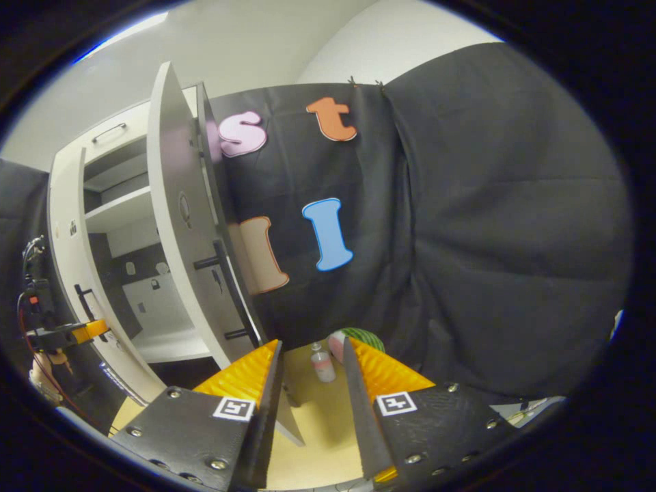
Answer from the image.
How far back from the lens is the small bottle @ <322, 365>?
436 millimeters.
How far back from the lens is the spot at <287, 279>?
594 millimeters.
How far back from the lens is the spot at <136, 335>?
384 millimeters.
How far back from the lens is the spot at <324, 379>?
447 millimeters.
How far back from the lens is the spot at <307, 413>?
357 millimeters.
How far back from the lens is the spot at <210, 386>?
73 millimeters.
